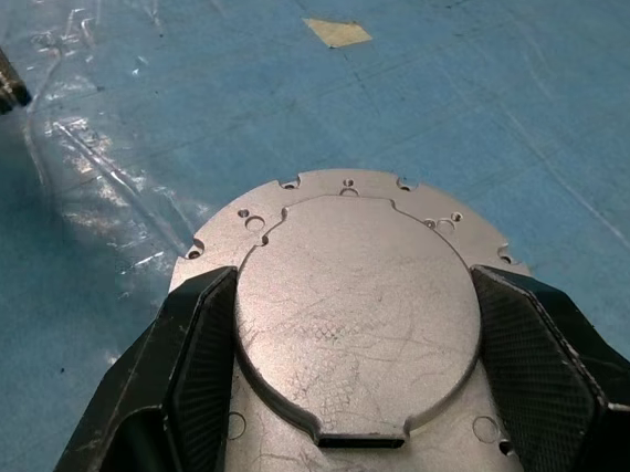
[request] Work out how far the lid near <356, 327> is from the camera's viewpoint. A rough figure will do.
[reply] 3 inches
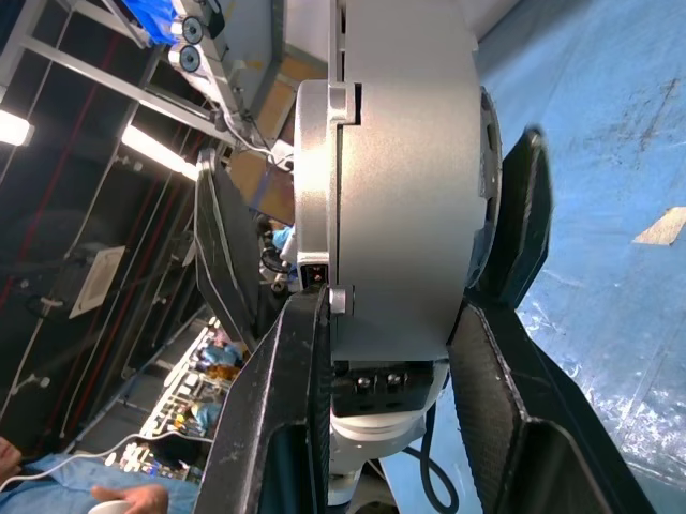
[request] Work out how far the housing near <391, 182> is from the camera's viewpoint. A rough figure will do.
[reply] 3 inches
